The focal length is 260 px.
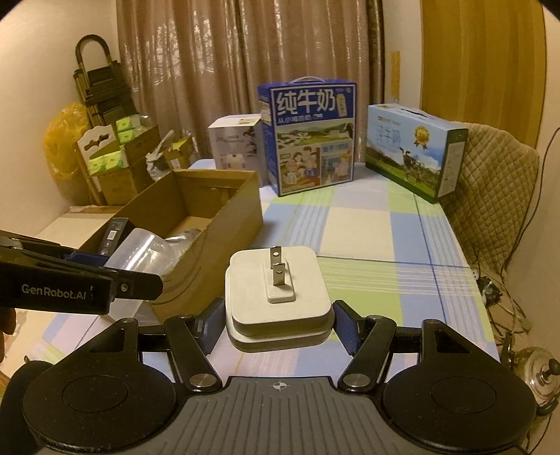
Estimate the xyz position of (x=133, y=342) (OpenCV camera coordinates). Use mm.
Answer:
(-46, 31, 69)

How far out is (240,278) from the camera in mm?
136

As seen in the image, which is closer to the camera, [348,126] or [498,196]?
[348,126]

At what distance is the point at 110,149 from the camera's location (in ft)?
4.215

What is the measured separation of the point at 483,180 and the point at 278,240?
705mm

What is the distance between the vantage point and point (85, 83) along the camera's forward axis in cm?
121.6

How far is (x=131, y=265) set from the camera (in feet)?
0.551

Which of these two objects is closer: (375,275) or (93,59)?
(375,275)

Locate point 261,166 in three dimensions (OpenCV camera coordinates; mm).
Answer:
(-47, -202, 684)

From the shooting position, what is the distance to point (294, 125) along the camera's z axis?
1.843ft

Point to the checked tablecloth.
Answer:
[368,224]

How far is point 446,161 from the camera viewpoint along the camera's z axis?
1.717 ft

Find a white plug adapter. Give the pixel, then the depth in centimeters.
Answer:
(278, 298), 12.4 centimeters

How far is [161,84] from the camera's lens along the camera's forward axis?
1545 mm

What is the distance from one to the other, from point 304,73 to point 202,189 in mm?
1284

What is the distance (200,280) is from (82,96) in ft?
6.218

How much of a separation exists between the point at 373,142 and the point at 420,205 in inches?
9.67

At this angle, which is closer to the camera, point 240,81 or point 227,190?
point 227,190

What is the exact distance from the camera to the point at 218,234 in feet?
1.276
